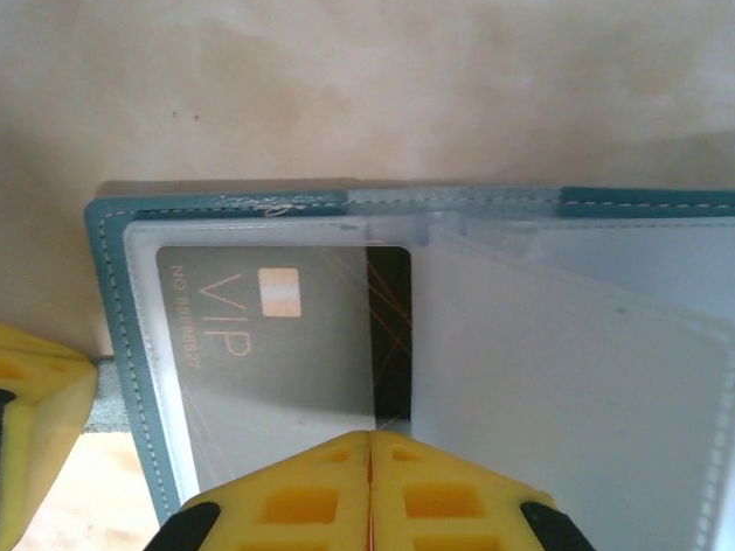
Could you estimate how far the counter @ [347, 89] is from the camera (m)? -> 0.090
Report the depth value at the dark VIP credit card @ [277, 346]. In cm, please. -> 10.4
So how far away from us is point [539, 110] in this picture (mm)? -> 88
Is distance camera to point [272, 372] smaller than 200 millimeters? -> yes
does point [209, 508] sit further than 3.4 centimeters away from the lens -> yes
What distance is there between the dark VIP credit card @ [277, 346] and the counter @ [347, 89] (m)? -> 0.057
